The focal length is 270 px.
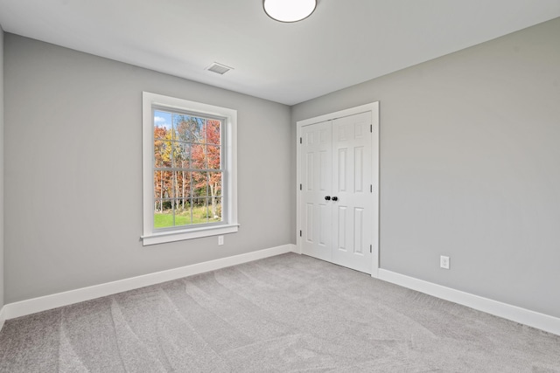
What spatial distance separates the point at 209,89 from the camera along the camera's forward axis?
3637 millimetres

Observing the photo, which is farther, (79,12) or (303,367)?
(79,12)

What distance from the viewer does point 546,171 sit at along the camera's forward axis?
2215 millimetres

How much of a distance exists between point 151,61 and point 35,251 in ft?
7.17

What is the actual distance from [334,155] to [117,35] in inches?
112

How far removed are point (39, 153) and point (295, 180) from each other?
3.24 metres

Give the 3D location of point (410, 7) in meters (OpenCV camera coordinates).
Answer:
(0.98, -1.34, 2.00)

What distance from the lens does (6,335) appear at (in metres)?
2.09

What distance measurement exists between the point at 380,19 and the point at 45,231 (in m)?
3.51

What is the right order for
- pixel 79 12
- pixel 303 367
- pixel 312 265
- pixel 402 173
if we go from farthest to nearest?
pixel 312 265 > pixel 402 173 > pixel 79 12 > pixel 303 367

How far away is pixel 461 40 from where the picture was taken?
247 centimetres

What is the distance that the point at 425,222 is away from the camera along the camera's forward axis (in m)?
2.96

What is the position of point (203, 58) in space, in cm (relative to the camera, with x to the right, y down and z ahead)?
(-81, -135, 285)

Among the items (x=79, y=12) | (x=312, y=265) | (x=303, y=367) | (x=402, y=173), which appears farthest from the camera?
(x=312, y=265)

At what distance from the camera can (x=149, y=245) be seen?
10.3 feet

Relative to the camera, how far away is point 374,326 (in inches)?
88.3

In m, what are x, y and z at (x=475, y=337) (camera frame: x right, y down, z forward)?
(1.52, 1.18, 2.08)

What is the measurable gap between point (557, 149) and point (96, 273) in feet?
14.3

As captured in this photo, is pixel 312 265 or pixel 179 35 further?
pixel 312 265

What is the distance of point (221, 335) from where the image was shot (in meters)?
2.12

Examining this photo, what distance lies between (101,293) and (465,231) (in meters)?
3.76

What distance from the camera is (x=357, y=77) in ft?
11.0

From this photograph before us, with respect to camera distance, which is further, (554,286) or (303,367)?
(554,286)
